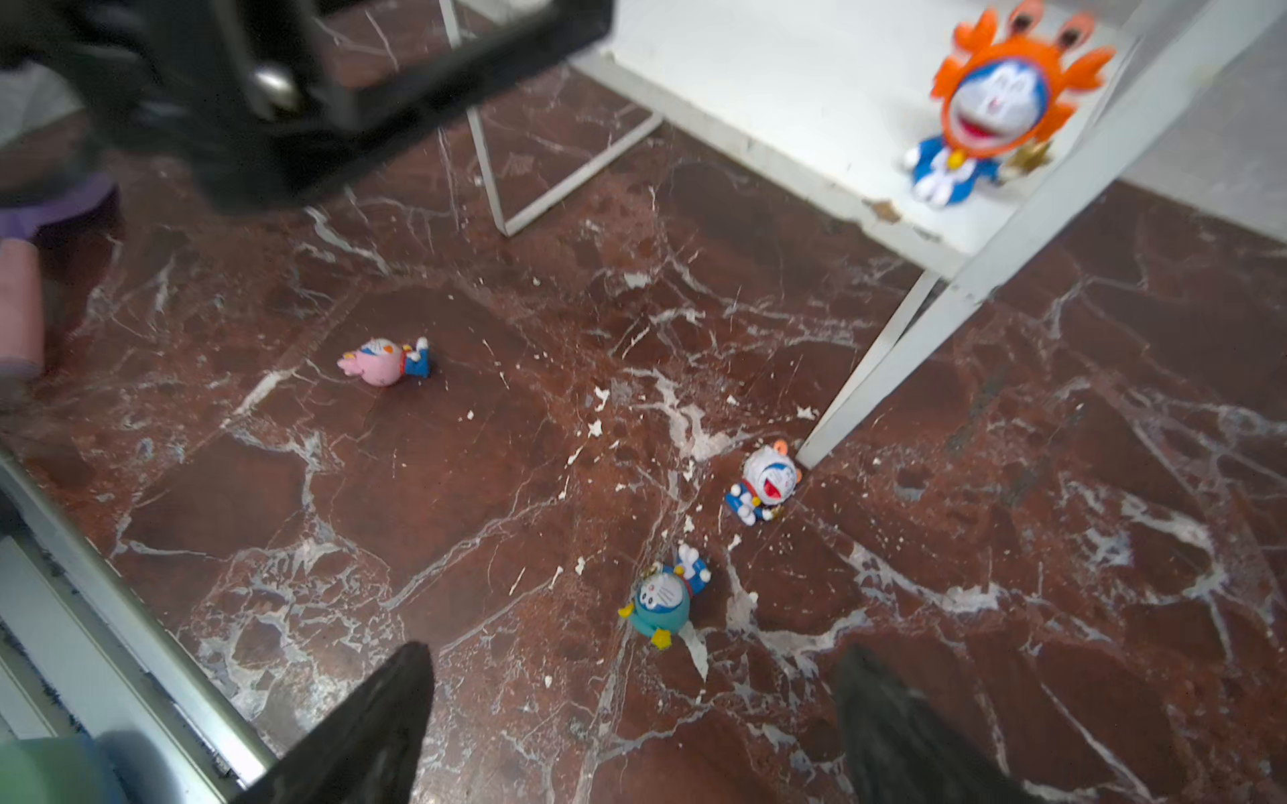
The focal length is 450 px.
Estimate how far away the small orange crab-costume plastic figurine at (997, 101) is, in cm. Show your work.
True size ≈ 3.6 cm
Endpoints: (952, 56), (1038, 142)
Size in pixels = √((1038 - 952)² + (142 - 56)²) = 122 px
Depth = focal length × true size / size in pixels = 450 × 3.6 / 122 = 13.3 cm
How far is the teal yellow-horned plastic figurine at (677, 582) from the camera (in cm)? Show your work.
True size ≈ 4.7 cm
Endpoints: (641, 632), (698, 556)
Size in pixels = √((698 - 641)² + (632 - 556)²) = 95 px
Depth = focal length × true size / size in pixels = 450 × 4.7 / 95 = 22.3 cm
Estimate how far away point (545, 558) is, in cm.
26.1
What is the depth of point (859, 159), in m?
0.17
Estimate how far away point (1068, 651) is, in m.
0.25
